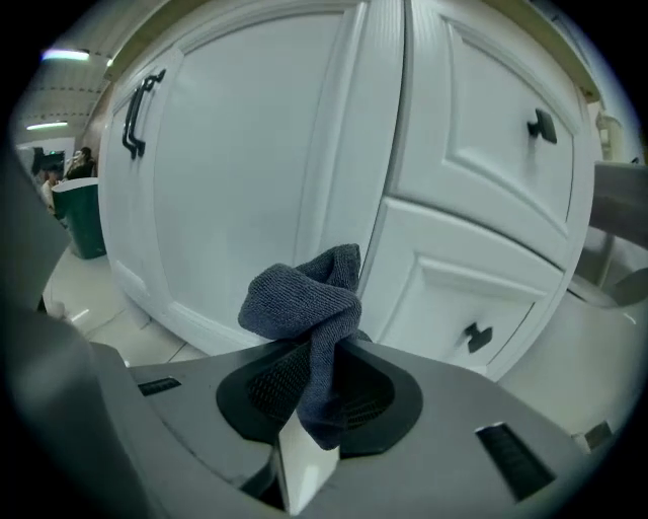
How far into the scene is pixel [335, 236], counting from the camera? Answer in a sentence.
The range from the camera to pixel [335, 236] is 0.099 m.
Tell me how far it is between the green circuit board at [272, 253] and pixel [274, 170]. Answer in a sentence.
I can't tell, because I don't see any green circuit board.
Could you estimate how far pixel [402, 174] is from the camera? Answer in a sentence.
In camera coordinates, pixel [402, 174] has a depth of 0.079 m.
What's the straight distance from the bunched cloth at [309, 304] over to pixel [305, 326]? Answer in a sentence.
The bunched cloth at [309, 304] and pixel [305, 326] are 0.014 m apart.
